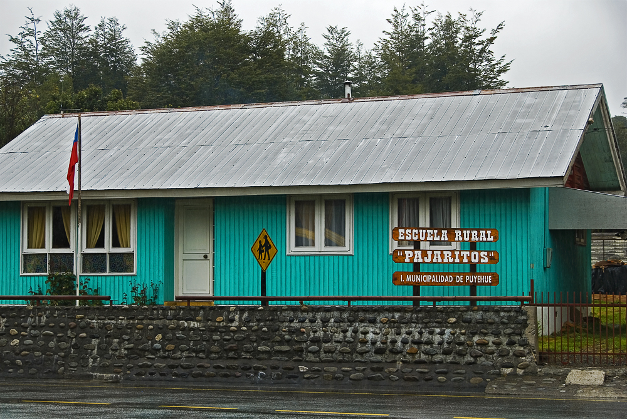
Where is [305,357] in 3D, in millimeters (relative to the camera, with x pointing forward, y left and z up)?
(12953, 137, -2409)

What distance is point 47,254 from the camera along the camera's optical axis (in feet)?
57.3

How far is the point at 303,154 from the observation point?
16984mm

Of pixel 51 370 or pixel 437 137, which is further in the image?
pixel 437 137

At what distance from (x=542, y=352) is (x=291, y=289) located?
17.5 ft

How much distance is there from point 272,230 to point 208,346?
3646mm

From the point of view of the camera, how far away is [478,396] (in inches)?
453

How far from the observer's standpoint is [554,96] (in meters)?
17.7

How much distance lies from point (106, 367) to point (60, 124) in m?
9.89

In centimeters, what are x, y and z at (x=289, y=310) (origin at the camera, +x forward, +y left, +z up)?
(1317, 39, -166)

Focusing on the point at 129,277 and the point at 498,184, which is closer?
the point at 498,184

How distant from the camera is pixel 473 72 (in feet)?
188

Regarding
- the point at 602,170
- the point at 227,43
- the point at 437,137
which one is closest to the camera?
the point at 437,137

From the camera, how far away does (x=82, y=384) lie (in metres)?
13.2

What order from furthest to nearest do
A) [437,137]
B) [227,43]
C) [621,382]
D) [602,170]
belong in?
1. [227,43]
2. [602,170]
3. [437,137]
4. [621,382]

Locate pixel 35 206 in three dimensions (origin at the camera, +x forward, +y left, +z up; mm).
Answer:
(17656, 6146, 55)

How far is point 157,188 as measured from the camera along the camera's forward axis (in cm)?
1628

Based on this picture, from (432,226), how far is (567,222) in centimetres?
298

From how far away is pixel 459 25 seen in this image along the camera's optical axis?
6184cm

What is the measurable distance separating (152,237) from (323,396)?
6.85 m

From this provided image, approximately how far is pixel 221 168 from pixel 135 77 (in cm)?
4566

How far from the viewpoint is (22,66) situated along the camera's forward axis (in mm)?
70812

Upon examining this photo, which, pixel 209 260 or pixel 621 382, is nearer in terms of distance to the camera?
pixel 621 382
